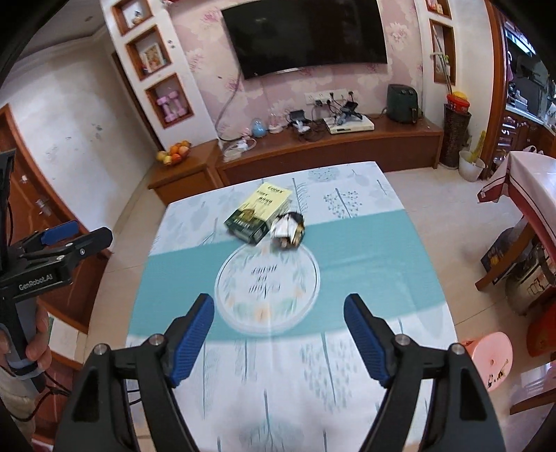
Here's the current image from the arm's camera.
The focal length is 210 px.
Which object has the greater depth, the surface at <340, 315> or the surface at <243, 207>? Answer: The surface at <243, 207> is further.
Which object has the greater depth, the surface at <163, 301> or the surface at <179, 172>? Answer: The surface at <179, 172> is further.
Which object has the greater depth, the surface at <258, 237> or the surface at <433, 138>? Answer: The surface at <433, 138> is further.
How far away does the surface at <257, 409> sit from the point where this was shot? Answer: Roughly 24.4cm from the viewpoint.
